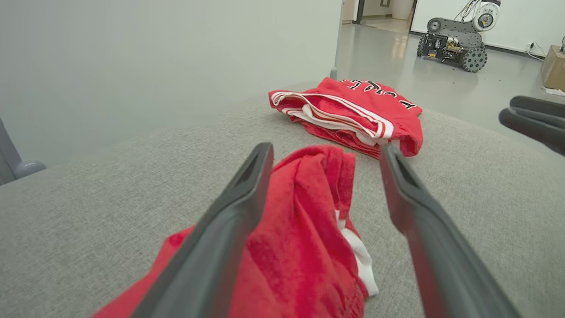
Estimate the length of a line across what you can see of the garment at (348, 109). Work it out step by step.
Actual size ~ 15.8 cm
Edges: (301, 92), (422, 137)
Size in pixels = sqrt((422 - 301)**2 + (137 - 92)**2) = 129 px
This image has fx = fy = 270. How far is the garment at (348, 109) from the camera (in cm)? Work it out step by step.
Depth = focal length * actual size / size in pixels = 270 * 15.8 / 129 = 33.1 cm
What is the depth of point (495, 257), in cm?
21.0
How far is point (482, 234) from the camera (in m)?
0.23
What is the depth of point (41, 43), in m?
0.40
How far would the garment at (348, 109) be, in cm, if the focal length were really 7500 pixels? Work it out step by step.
Depth = focal length * actual size / size in pixels = 7500 * 15.8 / 129 = 918.6 cm
